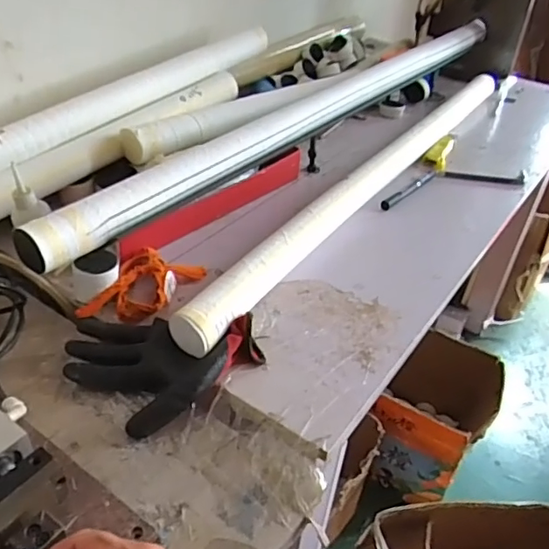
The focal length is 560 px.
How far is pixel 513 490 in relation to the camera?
136.1cm

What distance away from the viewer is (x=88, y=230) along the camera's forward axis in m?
0.564

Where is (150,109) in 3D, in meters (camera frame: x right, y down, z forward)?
(-0.187, -0.249, 0.851)

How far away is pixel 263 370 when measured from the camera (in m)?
0.578

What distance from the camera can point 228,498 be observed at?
0.482 m

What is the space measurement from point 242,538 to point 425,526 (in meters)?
0.517

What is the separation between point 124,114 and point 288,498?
23.23 inches

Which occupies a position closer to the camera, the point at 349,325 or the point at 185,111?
the point at 349,325

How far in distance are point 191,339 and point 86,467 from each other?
149 millimetres

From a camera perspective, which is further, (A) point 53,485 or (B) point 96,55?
(B) point 96,55

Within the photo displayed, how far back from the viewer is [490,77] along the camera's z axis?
49.46 inches

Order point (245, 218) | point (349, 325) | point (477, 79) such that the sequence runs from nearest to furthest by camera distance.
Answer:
point (349, 325), point (245, 218), point (477, 79)

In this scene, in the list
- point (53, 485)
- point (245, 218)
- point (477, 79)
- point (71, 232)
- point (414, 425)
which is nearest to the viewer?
point (53, 485)

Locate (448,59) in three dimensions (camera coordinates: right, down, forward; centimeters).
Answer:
(36.7, -45.4, 119.3)

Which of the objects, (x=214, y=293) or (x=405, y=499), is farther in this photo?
(x=405, y=499)

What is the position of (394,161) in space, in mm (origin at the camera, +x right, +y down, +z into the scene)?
(192, -181, 902)

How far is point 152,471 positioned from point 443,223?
23.29 inches

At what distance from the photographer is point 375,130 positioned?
1.100 m

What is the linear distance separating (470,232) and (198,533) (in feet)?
1.964

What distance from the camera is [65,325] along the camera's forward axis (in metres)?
0.643

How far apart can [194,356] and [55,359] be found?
0.156m

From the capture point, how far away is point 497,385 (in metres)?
1.160

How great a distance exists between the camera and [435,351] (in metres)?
1.364
